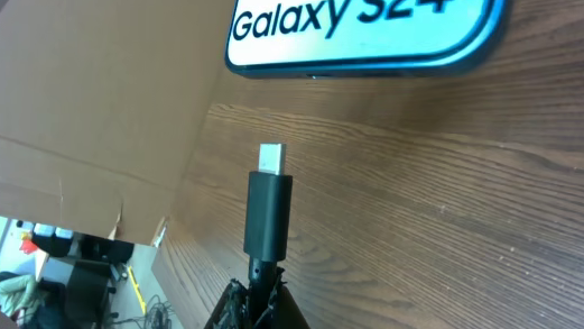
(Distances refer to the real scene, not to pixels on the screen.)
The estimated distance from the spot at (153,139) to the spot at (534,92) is 720 millimetres.
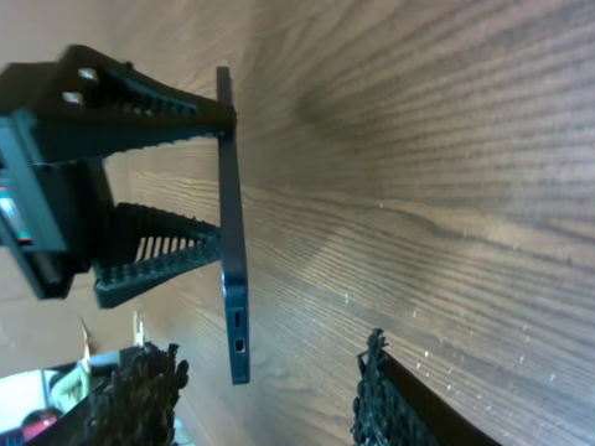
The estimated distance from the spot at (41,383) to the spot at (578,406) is 4217 millimetres.
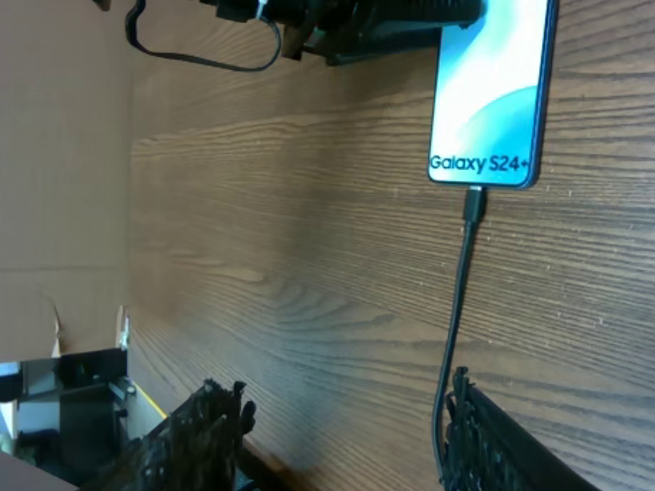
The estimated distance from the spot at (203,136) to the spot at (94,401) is 3552 millimetres.
